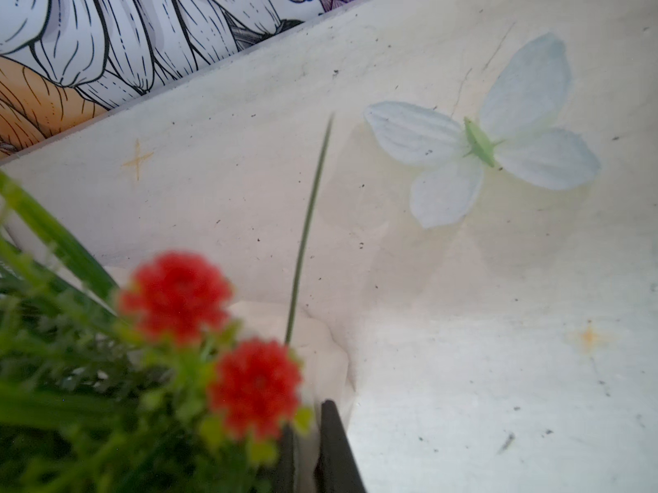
Query: How much larger is the depth of pixel (196, 65) than that of pixel (485, 250), in centimeters? Just the number.
Result: 8.4
Query: How much larger is the depth of pixel (539, 76) than that of pixel (486, 366), in centimeters? Just the number.
Result: 2.4
Query: Let me know the depth of pixel (492, 172). Give it in centimeters. Just the number.
Result: 16.9
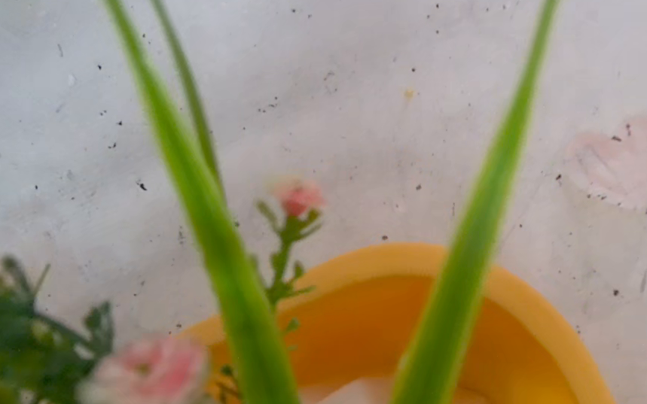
Query: How much larger is the depth of pixel (179, 305) than that of pixel (596, 13), in centimeters? Just the number.
Result: 6.2
Query: Let me know the depth of pixel (355, 119). Give it in centimeters. Just the number.
Result: 21.5
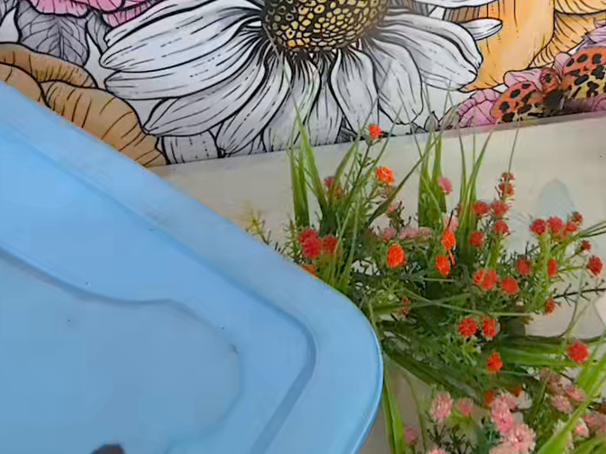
Query: How much larger is the depth of pixel (301, 30) than that of pixel (363, 319), in centimeters? Just the number.
Result: 22.0
Query: Let me know the depth of pixel (232, 136). Give it in centimeters. Just the number.
Result: 54.4
